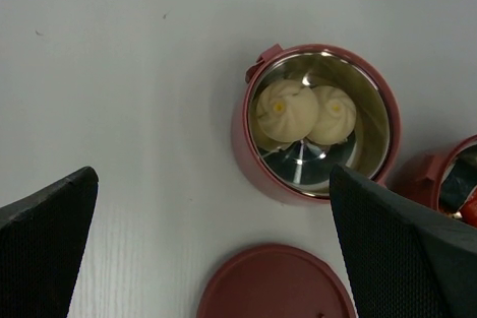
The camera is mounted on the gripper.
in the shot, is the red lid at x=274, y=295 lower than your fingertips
Yes

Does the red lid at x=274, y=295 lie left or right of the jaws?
Right

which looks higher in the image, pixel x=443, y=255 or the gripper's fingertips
The gripper's fingertips

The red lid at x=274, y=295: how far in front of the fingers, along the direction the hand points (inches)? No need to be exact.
1 inch

